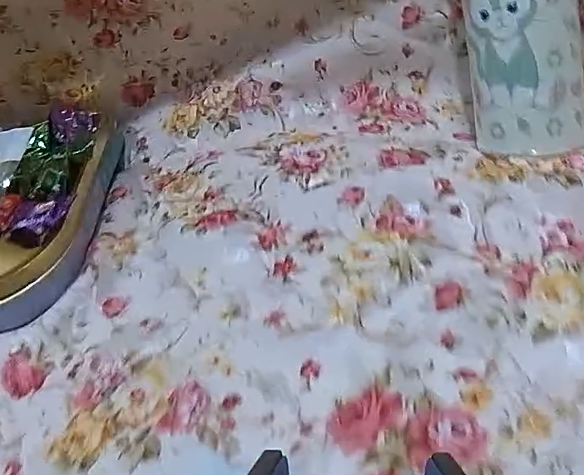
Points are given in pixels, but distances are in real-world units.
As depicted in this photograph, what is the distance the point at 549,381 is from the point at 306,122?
25.2cm

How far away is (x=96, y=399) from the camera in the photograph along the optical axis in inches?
10.12

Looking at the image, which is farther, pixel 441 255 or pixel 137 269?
pixel 137 269

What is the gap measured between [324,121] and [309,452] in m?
0.247

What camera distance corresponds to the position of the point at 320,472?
0.204 metres

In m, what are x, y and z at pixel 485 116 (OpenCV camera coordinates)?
(0.105, -0.069, 0.328)

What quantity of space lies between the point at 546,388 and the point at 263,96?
287 mm

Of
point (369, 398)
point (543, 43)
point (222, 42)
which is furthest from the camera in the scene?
point (222, 42)

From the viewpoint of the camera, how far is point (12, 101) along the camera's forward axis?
0.440m

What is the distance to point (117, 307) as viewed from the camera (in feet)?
0.985

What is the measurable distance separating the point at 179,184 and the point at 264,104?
8.9cm

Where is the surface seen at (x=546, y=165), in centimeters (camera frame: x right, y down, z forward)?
(13.0, -4.0, 30.3)

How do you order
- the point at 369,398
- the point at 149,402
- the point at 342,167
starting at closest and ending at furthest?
the point at 369,398
the point at 149,402
the point at 342,167

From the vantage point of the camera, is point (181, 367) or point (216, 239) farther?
point (216, 239)

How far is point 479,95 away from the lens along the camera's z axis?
1.074 feet

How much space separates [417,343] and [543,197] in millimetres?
104

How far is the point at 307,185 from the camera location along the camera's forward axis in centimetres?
34.6

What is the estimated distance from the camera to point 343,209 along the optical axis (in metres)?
0.311

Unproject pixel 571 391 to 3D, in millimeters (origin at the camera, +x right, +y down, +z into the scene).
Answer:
(99, 53, 200)

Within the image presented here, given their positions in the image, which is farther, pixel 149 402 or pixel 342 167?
pixel 342 167

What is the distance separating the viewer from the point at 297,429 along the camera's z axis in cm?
22.0

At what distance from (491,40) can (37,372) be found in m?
0.284

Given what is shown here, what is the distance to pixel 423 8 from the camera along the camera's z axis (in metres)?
0.375
